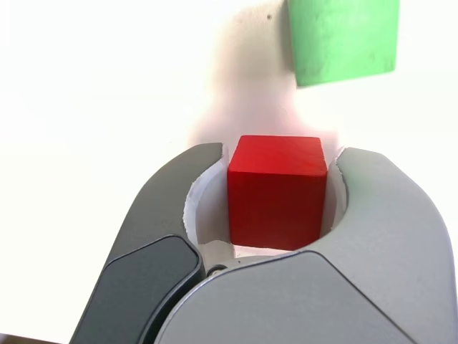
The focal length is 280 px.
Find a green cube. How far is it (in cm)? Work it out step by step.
Position in the image: (344, 39)
Opposite edges: (292, 43), (396, 43)
Size in the image = 396 - 292 = 104 px
Actual size ≈ 4.0 cm
Distance from the camera = focal length · actual size / size in the image = 280 · 4.0 / 104 = 10.8 cm
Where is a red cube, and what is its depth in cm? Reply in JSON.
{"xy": [295, 193], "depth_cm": 10.5}
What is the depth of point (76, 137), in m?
0.205
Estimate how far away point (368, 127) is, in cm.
16.5
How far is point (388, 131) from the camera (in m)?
0.165
